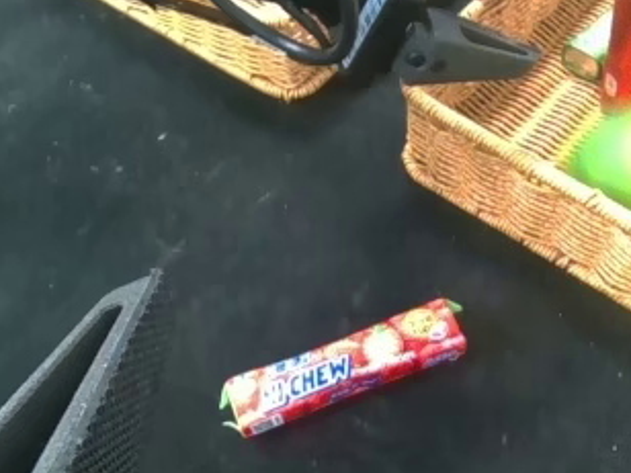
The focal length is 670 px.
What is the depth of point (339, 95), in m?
0.463
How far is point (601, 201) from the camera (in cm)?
32.5
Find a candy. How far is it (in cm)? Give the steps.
Position in the image: (275, 394)
Edge pixels: (233, 410), (458, 325)
Apparent size = √((458 − 233)² + (410 − 325)²) = 241 px
Actual size ≈ 12.5 cm
Depth = focal length × actual size / apparent size = 670 × 12.5 / 241 = 34.8 cm
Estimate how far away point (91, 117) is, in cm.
47.1
